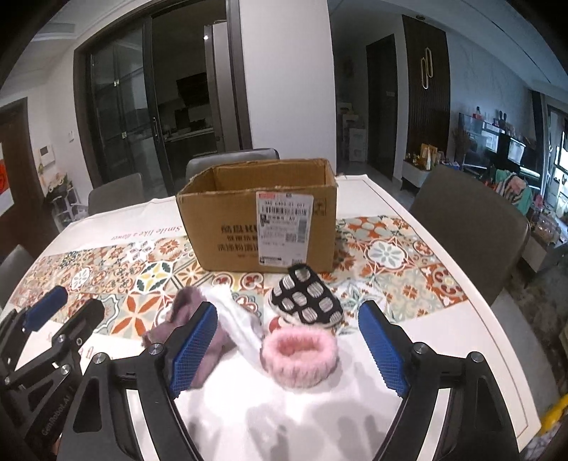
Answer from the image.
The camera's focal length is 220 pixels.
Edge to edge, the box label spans 7.1 cm.
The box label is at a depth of 28.4 cm.
